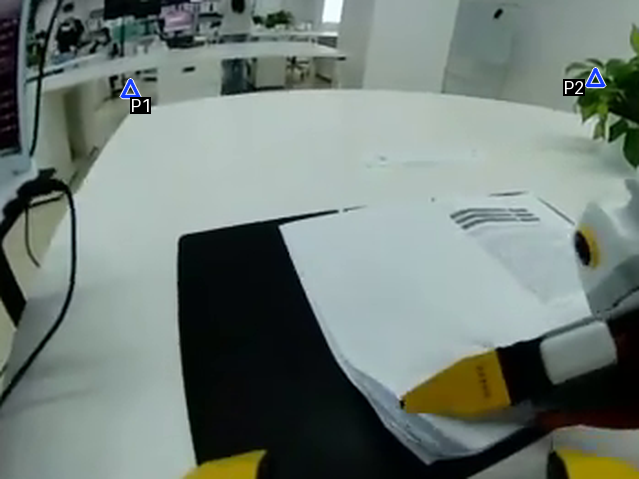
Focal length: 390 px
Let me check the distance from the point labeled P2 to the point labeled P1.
590.9 cm
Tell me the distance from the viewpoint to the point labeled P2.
75.0 cm
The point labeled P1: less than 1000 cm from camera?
yes
